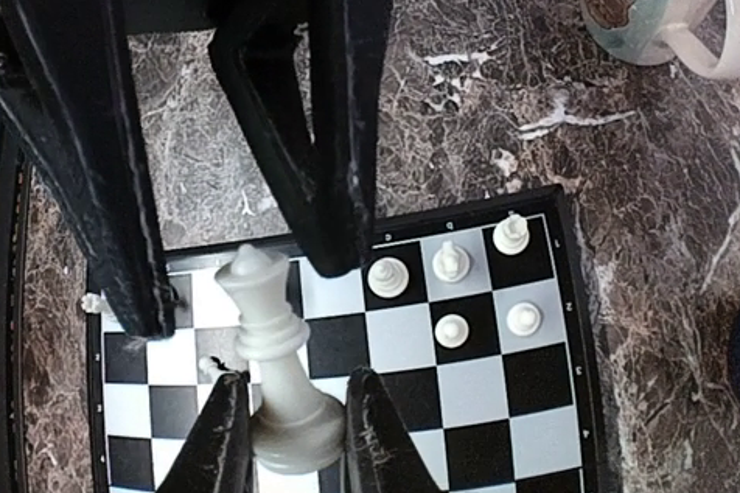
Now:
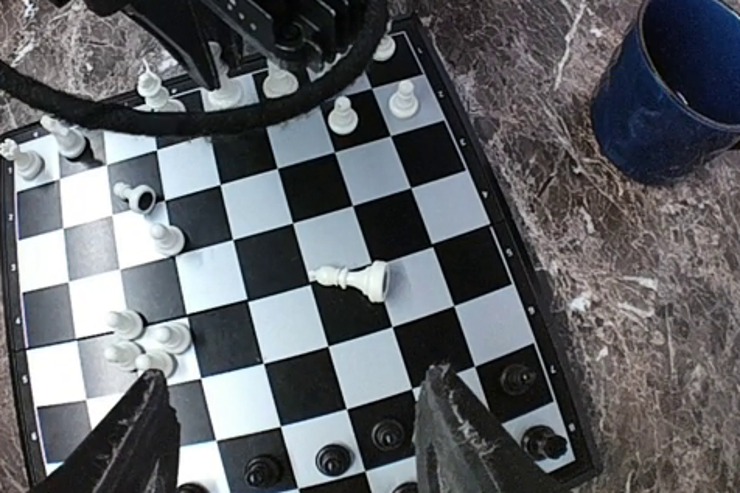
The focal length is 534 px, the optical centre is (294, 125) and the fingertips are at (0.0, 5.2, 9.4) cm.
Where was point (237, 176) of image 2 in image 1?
[326, 374]
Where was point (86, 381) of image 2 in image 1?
out of view
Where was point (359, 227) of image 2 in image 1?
[445, 452]
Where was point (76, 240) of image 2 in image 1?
[160, 400]
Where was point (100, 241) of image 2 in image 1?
[183, 408]
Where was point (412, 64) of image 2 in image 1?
[545, 262]
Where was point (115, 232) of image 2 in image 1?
[198, 403]
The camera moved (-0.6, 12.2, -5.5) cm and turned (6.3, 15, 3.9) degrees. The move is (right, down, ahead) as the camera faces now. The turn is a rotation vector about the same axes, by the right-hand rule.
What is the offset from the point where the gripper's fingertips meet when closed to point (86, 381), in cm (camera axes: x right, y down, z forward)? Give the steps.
Same point in image 1: out of view, so can't triangulate
Depth ≈ 23.6 cm
Right of the camera ≈ -10.6 cm
Down from the camera ≈ 13.0 cm
Offset = (right, down, depth) − fingertips = (-10.6, 13.0, 23.6) − (0.0, 5.2, 9.4) = (-10.6, 7.8, 14.2) cm
If I closed now, would that point be between the fingertips? no
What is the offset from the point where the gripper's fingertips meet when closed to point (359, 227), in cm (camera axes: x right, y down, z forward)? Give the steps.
Same point in image 1: (445, 452)
Lens distortion: too large to triangulate
Depth ≈ 26.2 cm
Right of the camera = (x − centre x) × depth ÷ focal length = (359 − 294) × 26.2 ÷ 534 = 3.2 cm
Down from the camera = (y − centre y) × depth ÷ focal length = (227 − 125) × 26.2 ÷ 534 = 5.0 cm
Offset = (right, down, depth) − fingertips = (3.2, 5.0, 26.2) − (0.0, 5.2, 9.4) = (3.2, -0.2, 16.8) cm
If I closed now, would that point be between the fingertips? no
